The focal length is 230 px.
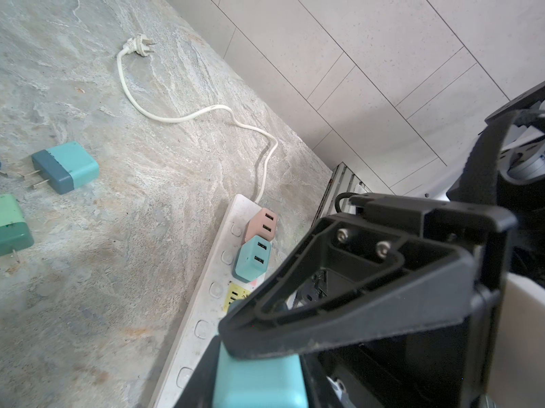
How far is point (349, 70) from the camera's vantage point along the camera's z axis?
0.542 metres

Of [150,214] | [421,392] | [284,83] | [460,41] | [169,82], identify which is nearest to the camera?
[421,392]

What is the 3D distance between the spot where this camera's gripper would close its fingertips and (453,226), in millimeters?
93

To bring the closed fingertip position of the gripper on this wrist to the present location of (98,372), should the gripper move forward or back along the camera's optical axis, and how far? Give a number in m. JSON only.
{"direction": "forward", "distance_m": 0.100}

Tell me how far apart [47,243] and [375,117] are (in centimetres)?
63.4

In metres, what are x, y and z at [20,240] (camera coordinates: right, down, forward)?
(-0.230, 0.031, 0.189)

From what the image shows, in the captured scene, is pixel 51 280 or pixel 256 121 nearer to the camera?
pixel 51 280

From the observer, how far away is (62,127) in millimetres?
274

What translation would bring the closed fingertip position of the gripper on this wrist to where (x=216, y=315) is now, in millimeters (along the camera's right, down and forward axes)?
(-56, 62, 156)

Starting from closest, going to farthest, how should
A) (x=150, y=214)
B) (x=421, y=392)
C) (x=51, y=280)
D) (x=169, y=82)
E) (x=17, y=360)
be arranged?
(x=421, y=392), (x=17, y=360), (x=51, y=280), (x=150, y=214), (x=169, y=82)

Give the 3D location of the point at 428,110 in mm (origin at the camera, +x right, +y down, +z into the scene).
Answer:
(331, -186, 530)

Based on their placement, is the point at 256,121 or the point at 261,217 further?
the point at 256,121

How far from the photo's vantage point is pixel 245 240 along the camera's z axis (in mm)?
296

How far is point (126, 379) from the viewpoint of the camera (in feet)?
0.655

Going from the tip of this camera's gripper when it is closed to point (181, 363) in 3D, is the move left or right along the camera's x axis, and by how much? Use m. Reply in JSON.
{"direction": "left", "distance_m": 0.080}

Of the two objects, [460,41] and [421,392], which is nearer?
[421,392]

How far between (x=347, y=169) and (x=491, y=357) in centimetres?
57.9

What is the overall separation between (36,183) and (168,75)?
11.38 inches

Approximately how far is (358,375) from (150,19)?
635 millimetres

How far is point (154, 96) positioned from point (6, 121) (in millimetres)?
192

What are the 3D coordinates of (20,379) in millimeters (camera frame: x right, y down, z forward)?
(-206, 134, 162)

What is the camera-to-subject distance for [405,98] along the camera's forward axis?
0.533 meters

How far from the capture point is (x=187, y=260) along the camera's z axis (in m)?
0.287

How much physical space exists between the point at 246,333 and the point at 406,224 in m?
0.079

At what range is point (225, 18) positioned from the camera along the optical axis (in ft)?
1.900

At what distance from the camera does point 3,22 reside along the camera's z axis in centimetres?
29.4

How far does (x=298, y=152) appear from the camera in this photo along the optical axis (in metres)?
0.559
